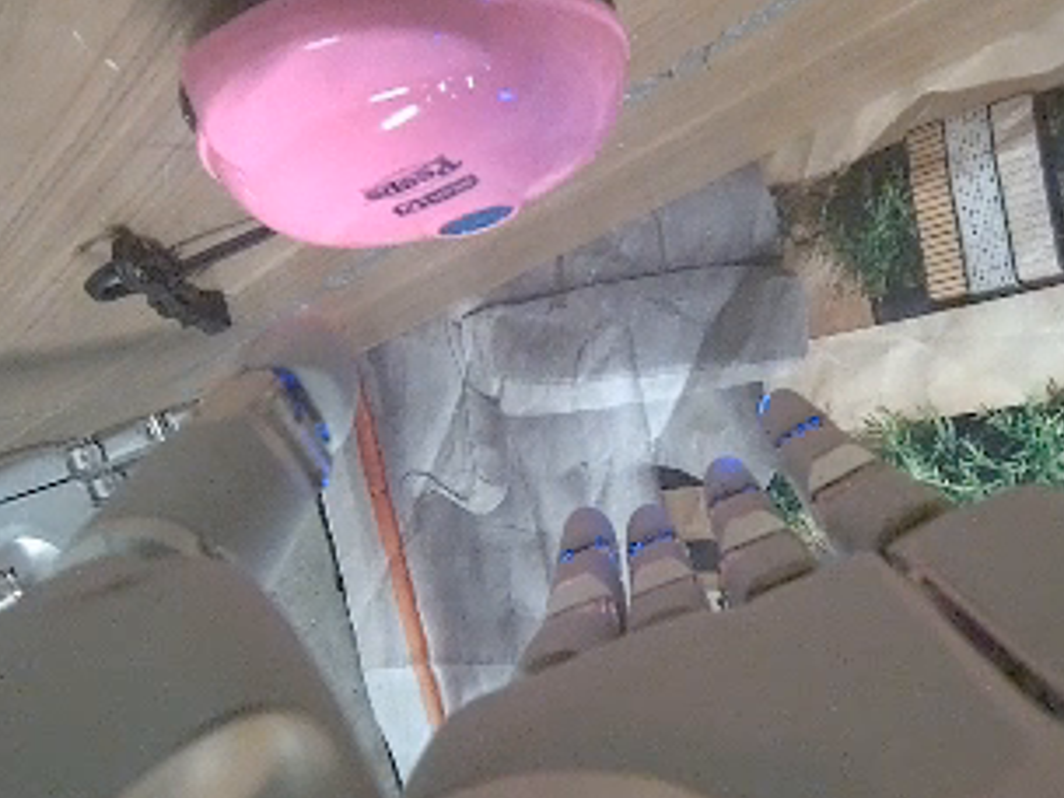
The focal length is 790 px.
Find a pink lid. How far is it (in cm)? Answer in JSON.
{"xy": [404, 89], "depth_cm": 17.2}
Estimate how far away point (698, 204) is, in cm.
70.3
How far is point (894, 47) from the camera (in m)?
0.49
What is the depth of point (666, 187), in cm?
64.3
